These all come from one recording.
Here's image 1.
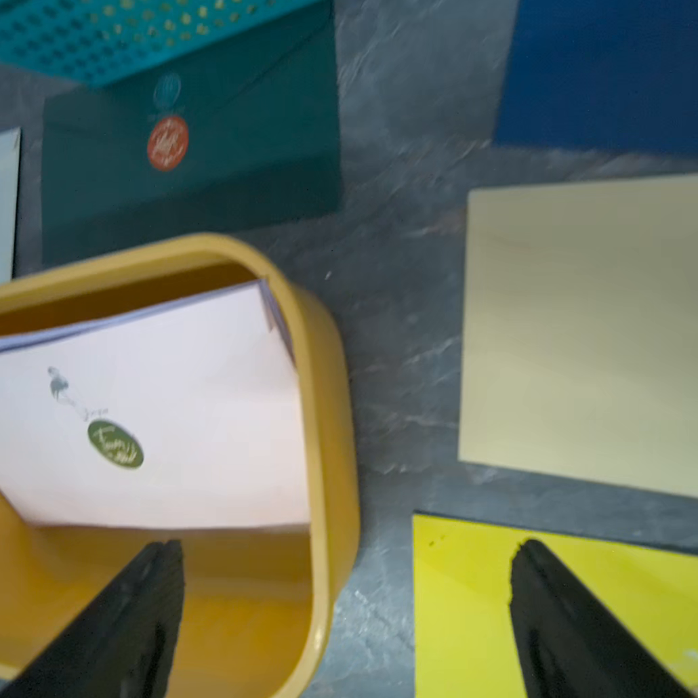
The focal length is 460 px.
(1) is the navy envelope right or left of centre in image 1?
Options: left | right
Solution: right
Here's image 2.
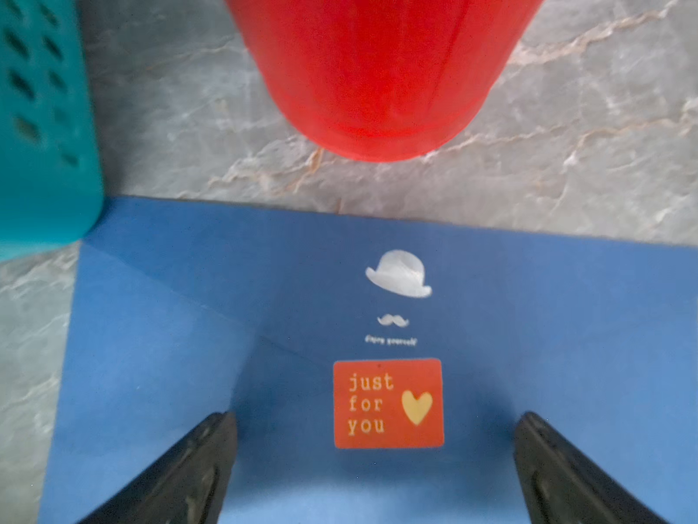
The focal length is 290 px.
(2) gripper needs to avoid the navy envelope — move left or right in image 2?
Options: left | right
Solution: right
